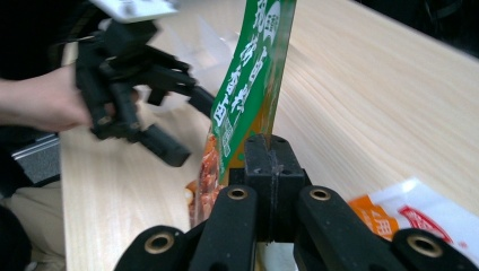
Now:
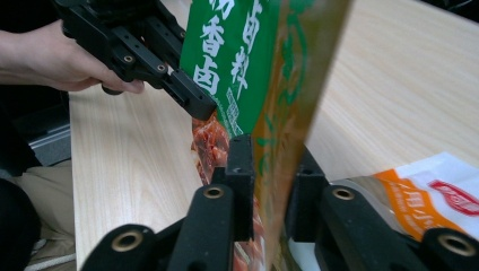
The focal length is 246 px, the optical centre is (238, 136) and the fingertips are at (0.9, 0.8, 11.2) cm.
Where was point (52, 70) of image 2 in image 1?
[41, 115]
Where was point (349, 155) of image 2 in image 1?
[328, 181]
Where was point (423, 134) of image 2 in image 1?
[395, 160]
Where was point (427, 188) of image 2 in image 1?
[396, 214]
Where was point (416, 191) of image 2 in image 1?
[386, 219]
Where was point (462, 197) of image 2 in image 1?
[426, 223]
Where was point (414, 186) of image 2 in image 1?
[384, 214]
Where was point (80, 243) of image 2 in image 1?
[71, 269]
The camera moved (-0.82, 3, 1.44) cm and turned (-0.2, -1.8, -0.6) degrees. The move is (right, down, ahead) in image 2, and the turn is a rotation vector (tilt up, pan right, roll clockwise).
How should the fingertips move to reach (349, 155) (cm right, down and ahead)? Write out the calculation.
Match in image 1: (328, 181)
Lens distortion: small
Corrected for the turn = (328, 181) rotated by (0.2, 1.8, 0.6) degrees = (336, 182)
Disparity in y = 182 - 155 = 27 px
Pixels from centre = 182 - 136 = 46 px
Depth = (focal length × move down - pixels from centre × move ahead) / disparity = (246 × 3 - 46 × 1.44) / 27 = (738 - 66.24) / 27 = 671.76 / 27 = 24.9 cm
Right of the camera = (x - centre x) × depth / focal length = (349 - 238) × 24.9 / 246 = 11.2 cm
Down from the camera = (y - centre y) × depth / focal length = (155 - 136) × 24.9 / 246 = 1.9 cm
Offset = (right, down, depth) - fingertips = (11.2, 1.9, 24.9) - (0.9, 0.8, 11.2) = (10.3, 1.1, 13.7) cm
Between the fingers? no
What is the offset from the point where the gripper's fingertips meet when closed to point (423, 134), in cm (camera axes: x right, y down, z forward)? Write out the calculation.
Match in image 1: (395, 160)
Lens distortion: small
Corrected for the turn = (395, 160) rotated by (0.2, 1.8, 0.6) degrees = (406, 161)
Disparity in y = 161 - 134 = 27 px
Pixels from centre = 161 - 136 = 25 px
Depth = (focal length × move down - pixels from centre × move ahead) / disparity = (246 × 3 - 25 × 1.44) / 27 = (738 - 36) / 27 = 702 / 27 = 26.0 cm
Right of the camera ≈ 19.7 cm
Down from the camera ≈ -0.1 cm
Offset = (right, down, depth) - fingertips = (19.7, -0.1, 26.0) - (0.9, 0.8, 11.2) = (18.8, -0.9, 14.8) cm
Between the fingers? no
